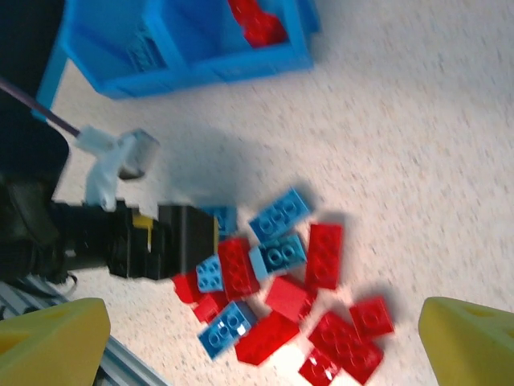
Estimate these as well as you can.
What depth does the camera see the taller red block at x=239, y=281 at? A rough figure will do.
34cm
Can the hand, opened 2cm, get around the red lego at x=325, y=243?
no
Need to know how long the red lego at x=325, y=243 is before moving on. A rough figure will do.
6cm
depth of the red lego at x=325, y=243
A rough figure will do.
31cm
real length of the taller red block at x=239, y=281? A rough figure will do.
6cm
